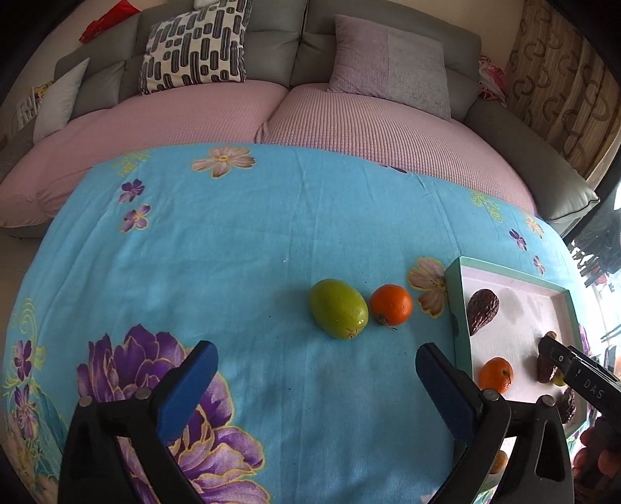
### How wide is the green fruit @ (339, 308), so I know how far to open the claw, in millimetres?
50 mm

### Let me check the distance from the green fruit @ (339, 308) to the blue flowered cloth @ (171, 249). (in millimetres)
172 mm

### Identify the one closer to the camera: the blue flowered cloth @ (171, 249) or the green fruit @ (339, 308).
the green fruit

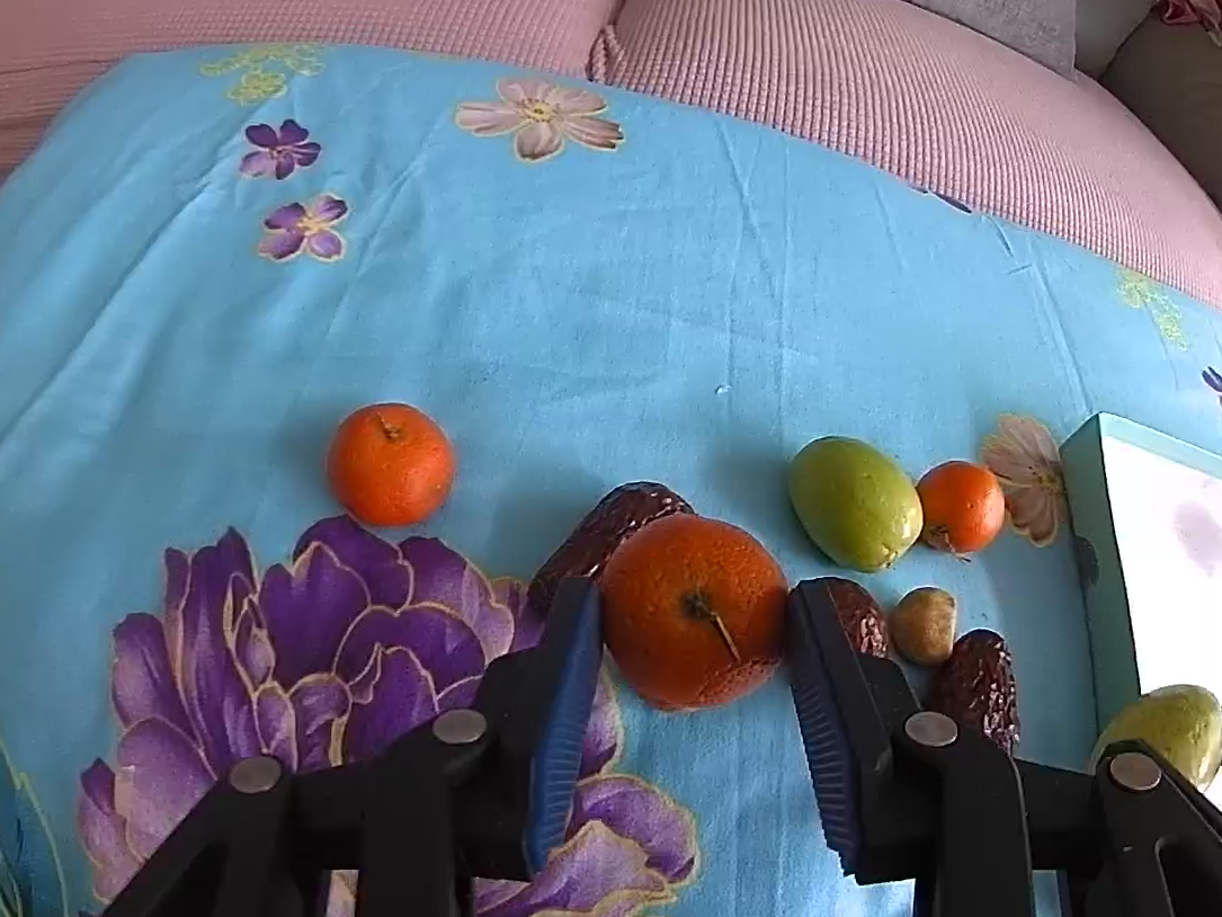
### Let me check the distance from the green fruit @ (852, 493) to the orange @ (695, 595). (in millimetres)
116 mm

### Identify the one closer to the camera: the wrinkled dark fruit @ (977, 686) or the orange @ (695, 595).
the orange

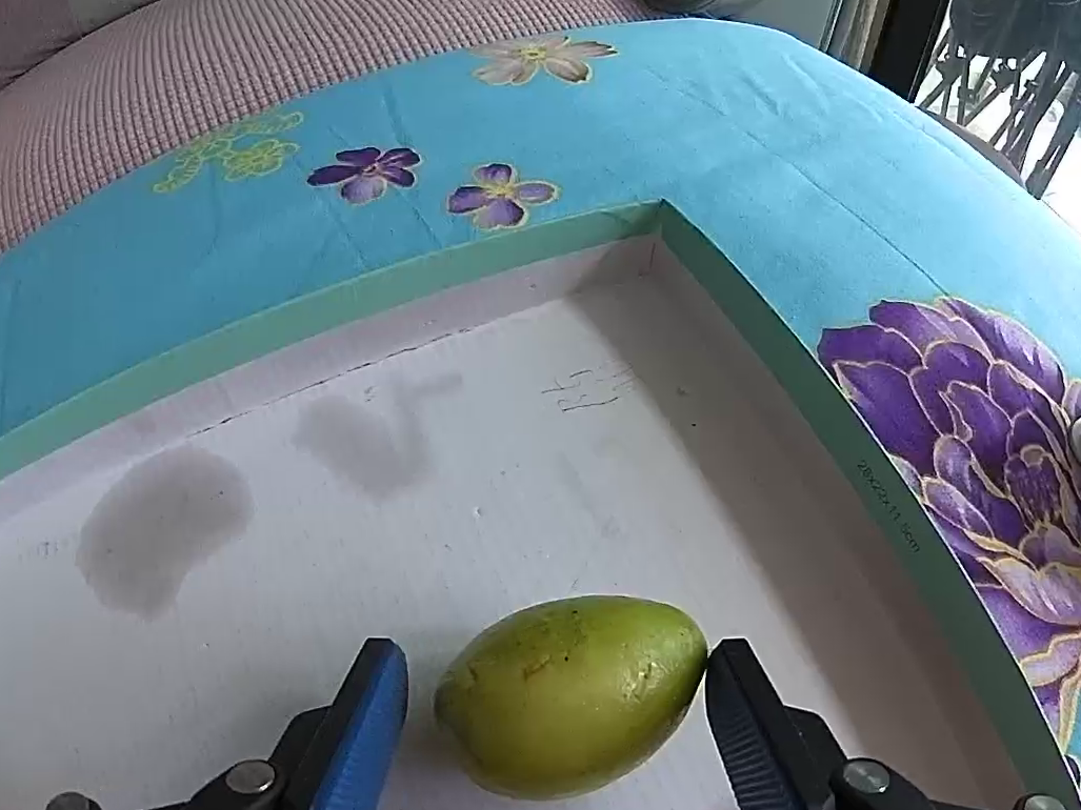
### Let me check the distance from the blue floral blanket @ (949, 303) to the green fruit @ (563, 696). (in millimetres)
207 mm

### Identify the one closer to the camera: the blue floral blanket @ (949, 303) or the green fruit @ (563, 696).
the green fruit

